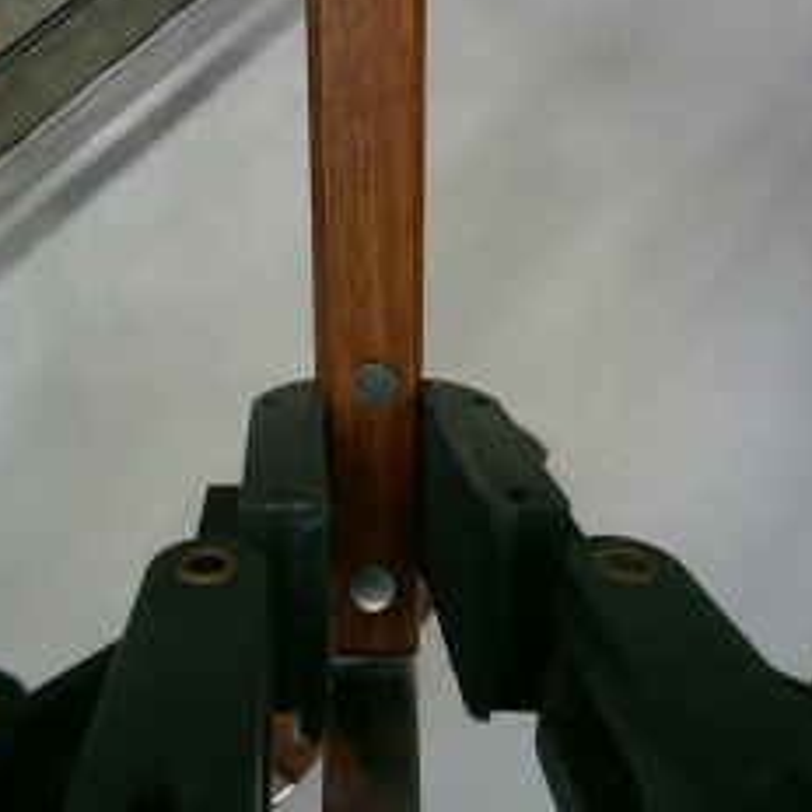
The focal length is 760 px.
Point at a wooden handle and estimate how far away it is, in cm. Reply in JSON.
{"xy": [376, 243], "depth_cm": 9.0}
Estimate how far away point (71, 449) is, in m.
0.183
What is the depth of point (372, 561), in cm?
9.2
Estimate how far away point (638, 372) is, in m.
0.209
